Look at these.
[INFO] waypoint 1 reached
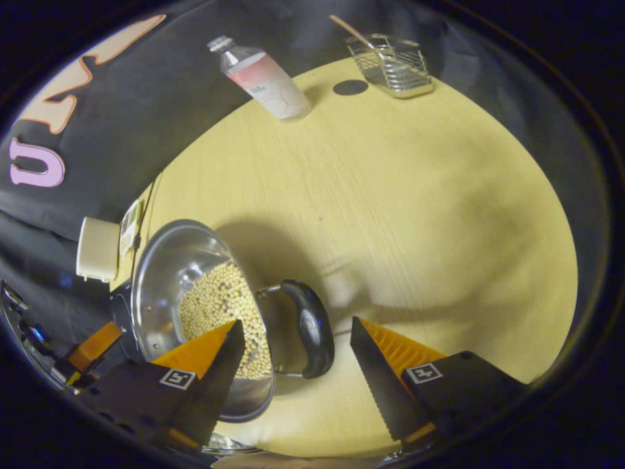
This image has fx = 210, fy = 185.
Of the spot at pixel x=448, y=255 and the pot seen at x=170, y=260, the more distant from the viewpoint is the pot seen at x=170, y=260.
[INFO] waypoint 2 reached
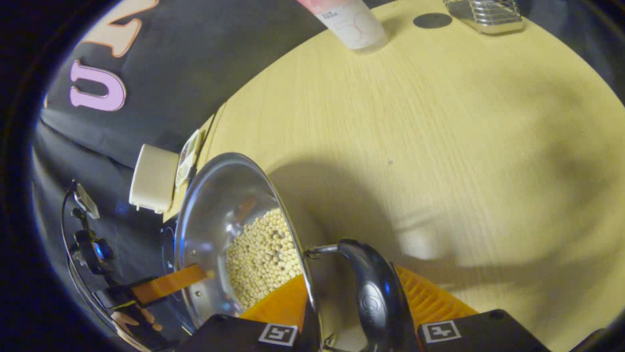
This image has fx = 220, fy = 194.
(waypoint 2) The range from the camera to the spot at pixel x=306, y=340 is 6.3 centimetres.
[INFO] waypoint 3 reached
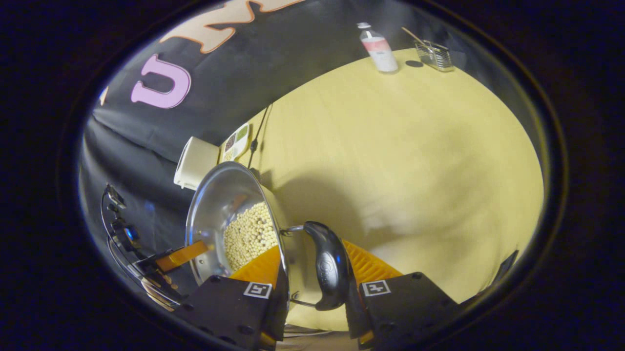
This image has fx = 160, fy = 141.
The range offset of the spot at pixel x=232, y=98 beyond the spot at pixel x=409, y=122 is 20.8 centimetres.
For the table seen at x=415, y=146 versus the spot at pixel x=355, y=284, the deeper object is the table seen at x=415, y=146.
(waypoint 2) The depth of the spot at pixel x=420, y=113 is 17.5 centimetres.
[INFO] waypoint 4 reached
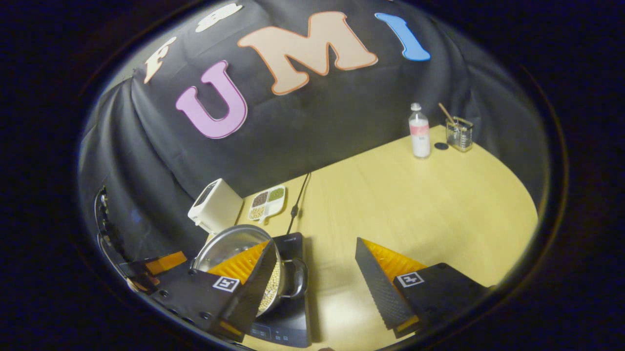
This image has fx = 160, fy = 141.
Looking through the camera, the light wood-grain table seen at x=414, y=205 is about 27.8 centimetres away.
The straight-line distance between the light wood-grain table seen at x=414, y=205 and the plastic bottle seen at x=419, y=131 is 22.5 centimetres.
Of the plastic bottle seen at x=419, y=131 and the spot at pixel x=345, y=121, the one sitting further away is the spot at pixel x=345, y=121.
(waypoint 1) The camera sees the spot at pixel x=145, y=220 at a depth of 41.8 centimetres.
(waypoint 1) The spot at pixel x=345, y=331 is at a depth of 17.8 centimetres.
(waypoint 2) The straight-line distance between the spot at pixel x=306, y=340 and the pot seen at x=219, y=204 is 23.1 centimetres.
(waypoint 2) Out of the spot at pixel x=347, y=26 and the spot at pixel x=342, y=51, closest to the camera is the spot at pixel x=347, y=26.
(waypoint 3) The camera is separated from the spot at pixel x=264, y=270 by 8.7 centimetres.
